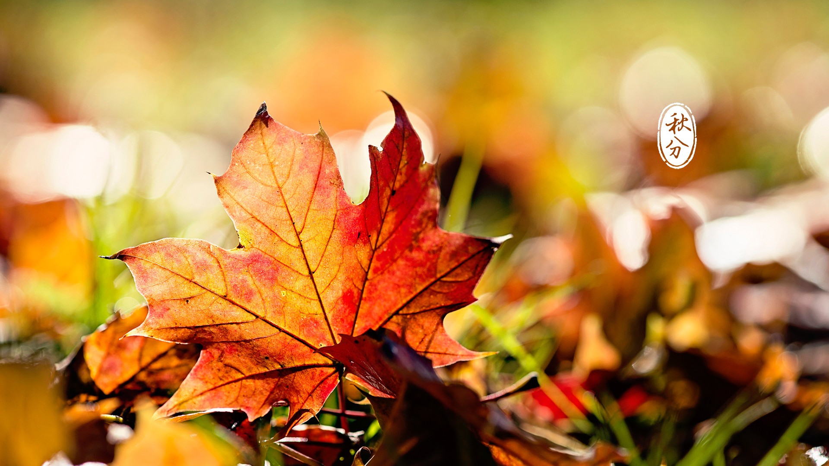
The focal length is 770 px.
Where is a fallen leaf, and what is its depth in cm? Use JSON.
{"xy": [305, 273], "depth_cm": 22.0}
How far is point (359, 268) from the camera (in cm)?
22.2
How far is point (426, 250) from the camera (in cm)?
21.9
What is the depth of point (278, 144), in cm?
20.9
